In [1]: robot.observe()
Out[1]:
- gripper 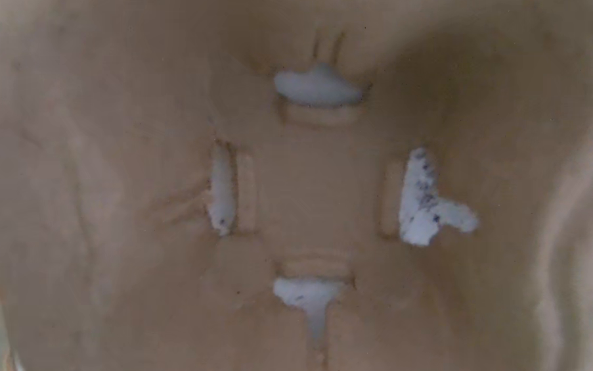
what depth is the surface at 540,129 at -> 7.8 cm
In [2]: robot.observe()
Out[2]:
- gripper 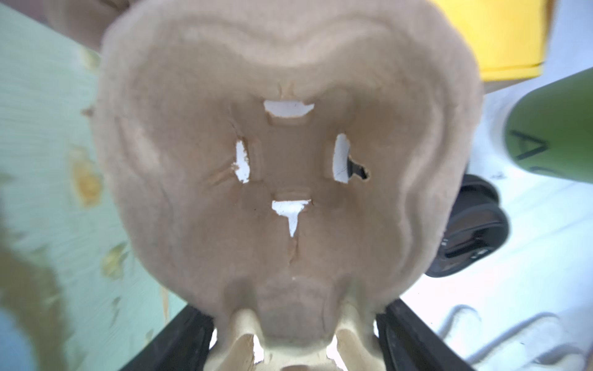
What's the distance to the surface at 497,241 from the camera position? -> 16.0 cm
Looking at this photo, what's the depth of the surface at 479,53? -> 12.8 cm
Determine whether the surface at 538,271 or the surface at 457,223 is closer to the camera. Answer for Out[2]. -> the surface at 457,223
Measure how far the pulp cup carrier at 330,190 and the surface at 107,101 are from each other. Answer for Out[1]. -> 5.8 cm
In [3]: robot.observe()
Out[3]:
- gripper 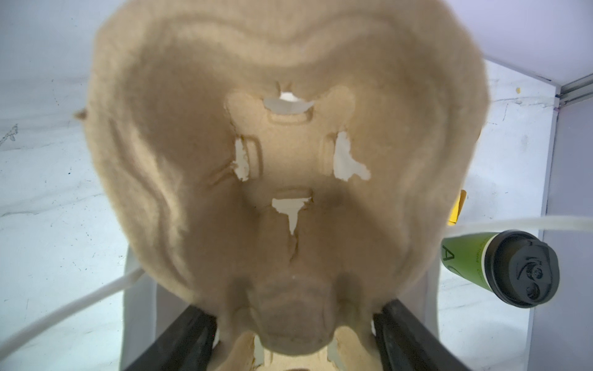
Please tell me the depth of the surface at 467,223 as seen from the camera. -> 38.4 cm
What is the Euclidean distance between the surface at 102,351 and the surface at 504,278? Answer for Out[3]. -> 55.7 cm
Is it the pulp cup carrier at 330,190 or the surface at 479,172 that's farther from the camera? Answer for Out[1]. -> the pulp cup carrier at 330,190
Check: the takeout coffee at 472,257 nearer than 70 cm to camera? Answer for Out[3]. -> yes
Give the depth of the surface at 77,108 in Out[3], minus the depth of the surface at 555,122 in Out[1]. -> 26.6 cm
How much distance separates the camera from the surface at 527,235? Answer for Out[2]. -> 19.3 cm
